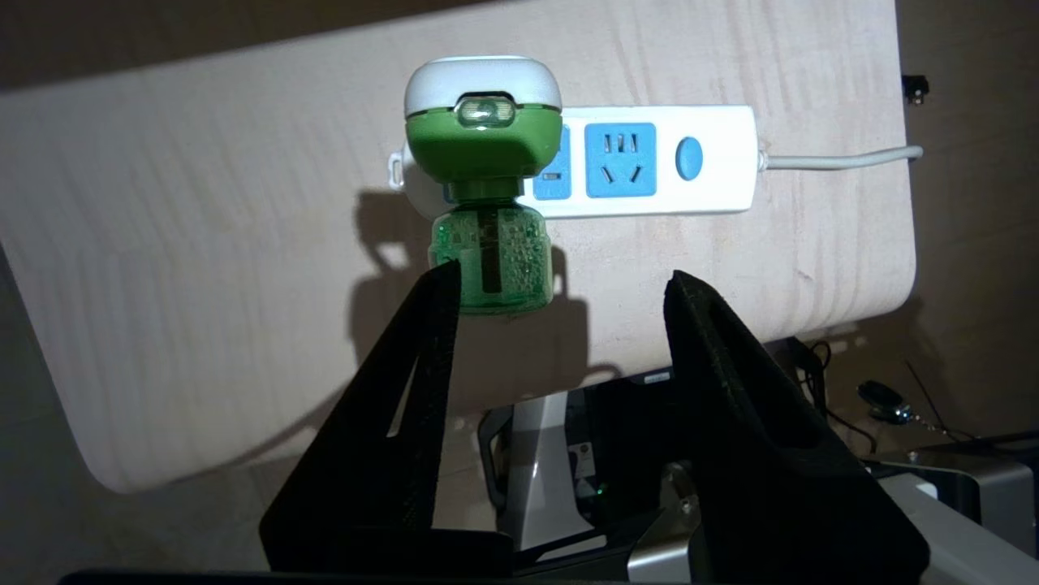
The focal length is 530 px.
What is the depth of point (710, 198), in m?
0.257
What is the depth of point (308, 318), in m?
0.270
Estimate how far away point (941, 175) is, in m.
1.193
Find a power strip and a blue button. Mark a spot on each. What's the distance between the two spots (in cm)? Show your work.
Power strip: pixel (651, 159), depth: about 24.9 cm
Blue button: pixel (691, 153), depth: about 25.1 cm
Offset in the image plane: about 2.0 cm
Depth offset = 25.1 - 24.9 = 0.2 cm
Total distance = sqrt(offset in the image plane^2 + depth offset^2) = sqrt(2.0^2 + 0.2^2) = 2.0 cm
